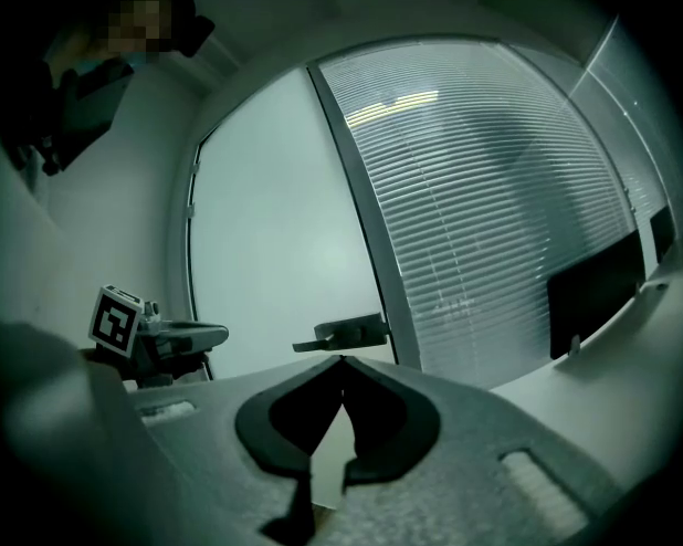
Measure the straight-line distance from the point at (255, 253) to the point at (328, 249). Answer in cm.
Around 27.3 centimeters, point to point.

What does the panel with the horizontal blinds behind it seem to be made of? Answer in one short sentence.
It seems to be made of glass.

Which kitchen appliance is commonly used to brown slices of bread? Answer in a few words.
A toaster

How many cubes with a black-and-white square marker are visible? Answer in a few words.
Just one

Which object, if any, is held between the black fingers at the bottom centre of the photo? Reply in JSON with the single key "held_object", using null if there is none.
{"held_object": null}

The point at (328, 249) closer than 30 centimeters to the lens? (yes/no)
no

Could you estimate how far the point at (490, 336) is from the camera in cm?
31.9 centimeters from the camera.

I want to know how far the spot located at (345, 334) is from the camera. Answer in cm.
Roughly 35.9 centimeters.

